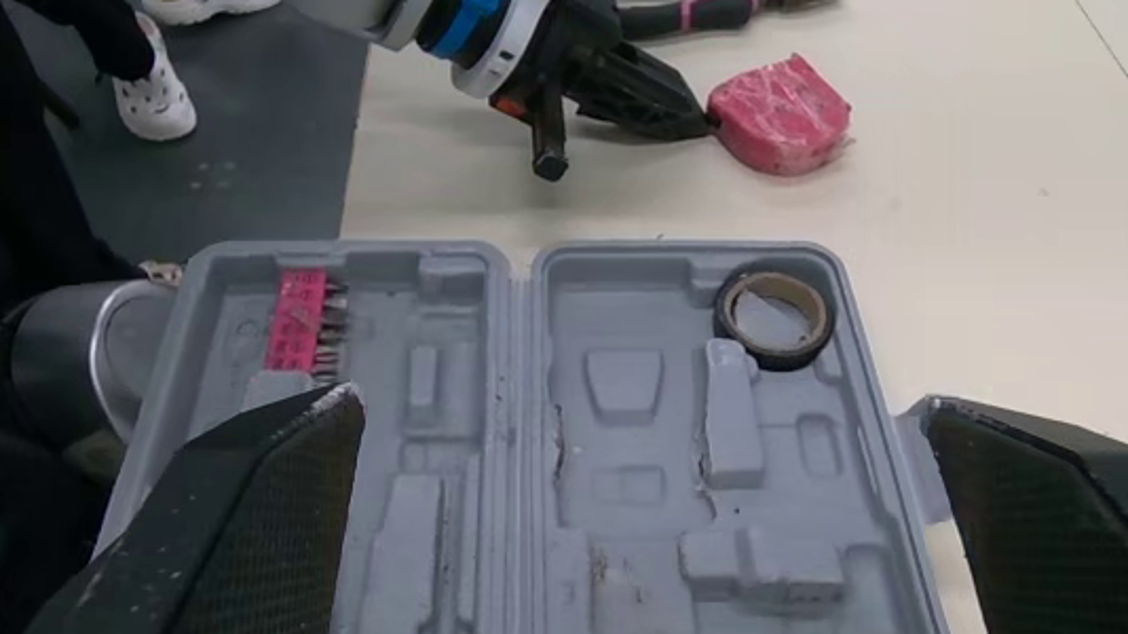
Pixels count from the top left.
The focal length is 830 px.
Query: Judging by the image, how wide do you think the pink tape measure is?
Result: ~5.8 cm
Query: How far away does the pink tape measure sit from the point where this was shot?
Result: ~36.5 cm
